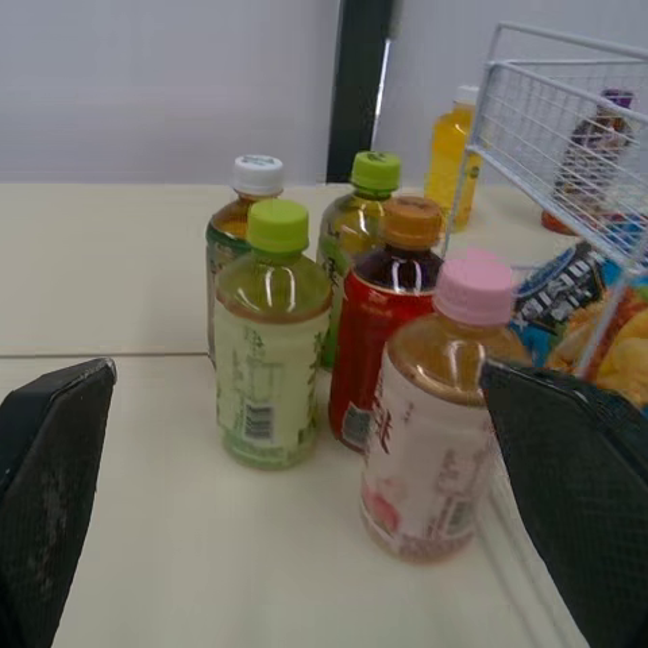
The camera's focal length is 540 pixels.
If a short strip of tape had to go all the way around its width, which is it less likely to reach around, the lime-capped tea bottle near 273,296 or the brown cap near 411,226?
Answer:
the lime-capped tea bottle
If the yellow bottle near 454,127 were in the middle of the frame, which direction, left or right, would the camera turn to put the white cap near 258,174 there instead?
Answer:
left
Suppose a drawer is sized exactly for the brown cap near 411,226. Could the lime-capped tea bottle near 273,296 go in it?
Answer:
no
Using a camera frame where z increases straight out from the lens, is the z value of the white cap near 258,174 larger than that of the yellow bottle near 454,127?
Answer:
no
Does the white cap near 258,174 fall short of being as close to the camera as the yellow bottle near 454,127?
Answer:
no
